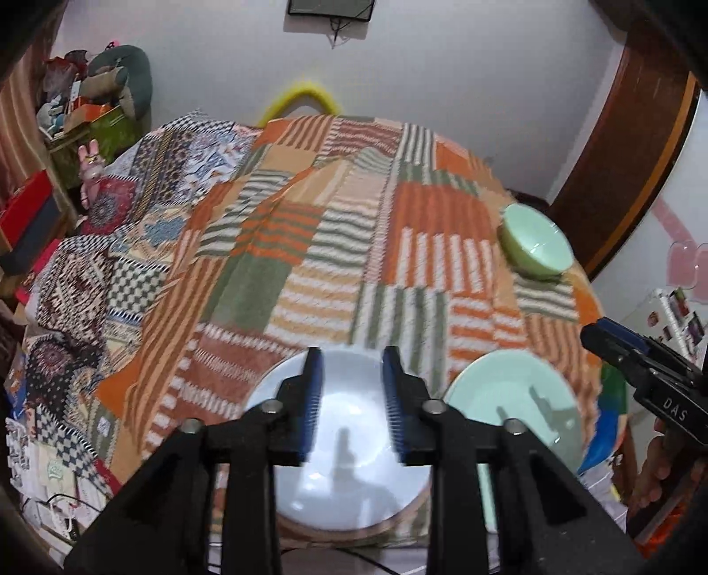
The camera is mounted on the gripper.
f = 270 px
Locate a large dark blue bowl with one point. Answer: I'd need a view that shows the large dark blue bowl, and this one doesn't.
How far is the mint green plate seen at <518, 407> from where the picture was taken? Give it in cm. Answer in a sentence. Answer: The mint green plate seen at <518, 407> sits about 22.5 centimetres away.
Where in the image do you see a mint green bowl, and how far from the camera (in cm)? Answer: <538, 241>, 39.5 centimetres
